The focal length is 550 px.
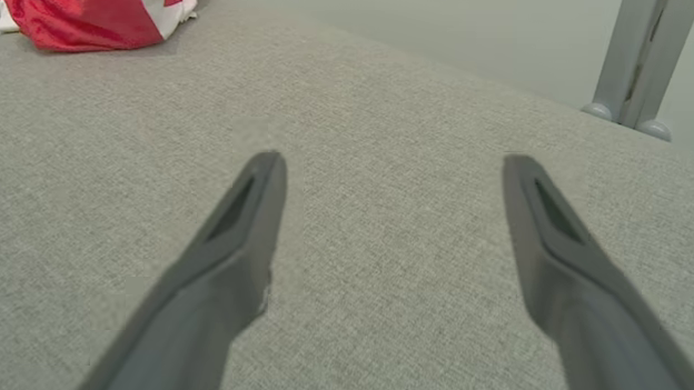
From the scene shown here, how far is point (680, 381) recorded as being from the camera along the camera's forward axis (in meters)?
0.063

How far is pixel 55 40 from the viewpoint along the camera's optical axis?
425 millimetres

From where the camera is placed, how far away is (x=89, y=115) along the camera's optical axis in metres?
0.359

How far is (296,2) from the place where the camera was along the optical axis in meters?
0.883

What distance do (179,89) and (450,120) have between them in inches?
7.46

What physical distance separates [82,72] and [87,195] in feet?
0.488

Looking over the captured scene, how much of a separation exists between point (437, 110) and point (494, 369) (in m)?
0.200

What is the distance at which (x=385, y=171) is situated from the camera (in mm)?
314

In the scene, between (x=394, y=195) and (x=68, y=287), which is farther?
(x=394, y=195)

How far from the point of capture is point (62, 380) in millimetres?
223

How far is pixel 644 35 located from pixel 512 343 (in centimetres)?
52.2

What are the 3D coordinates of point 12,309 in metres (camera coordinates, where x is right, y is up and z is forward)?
(-0.142, -0.048, 0.248)

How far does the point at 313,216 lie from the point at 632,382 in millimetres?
225

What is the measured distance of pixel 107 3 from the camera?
0.402m

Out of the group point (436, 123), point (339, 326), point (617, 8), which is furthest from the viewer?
point (617, 8)

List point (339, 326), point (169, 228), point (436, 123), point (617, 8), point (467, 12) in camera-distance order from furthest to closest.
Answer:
point (467, 12)
point (617, 8)
point (436, 123)
point (169, 228)
point (339, 326)

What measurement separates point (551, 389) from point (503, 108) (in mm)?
220

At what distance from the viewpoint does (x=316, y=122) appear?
354mm

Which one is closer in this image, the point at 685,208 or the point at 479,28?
the point at 685,208

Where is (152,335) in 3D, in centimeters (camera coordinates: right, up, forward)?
(-2.4, -1.7, 7.3)

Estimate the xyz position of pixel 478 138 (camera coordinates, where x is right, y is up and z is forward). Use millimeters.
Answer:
(85, 36, 346)

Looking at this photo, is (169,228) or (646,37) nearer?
(169,228)

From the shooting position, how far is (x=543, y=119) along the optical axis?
372 mm
